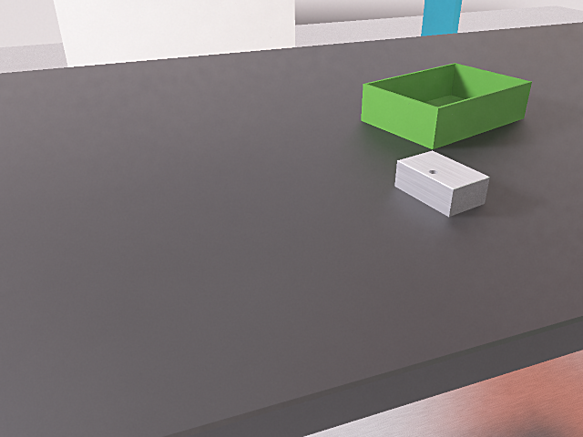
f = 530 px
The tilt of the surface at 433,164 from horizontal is 0 deg.
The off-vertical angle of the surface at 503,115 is 0 deg.
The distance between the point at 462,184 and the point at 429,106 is 13.8 centimetres.
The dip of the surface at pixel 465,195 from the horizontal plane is 90 deg.
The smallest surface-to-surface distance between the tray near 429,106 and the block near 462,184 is 6.3 centimetres.
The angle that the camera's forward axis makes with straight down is 60 deg.
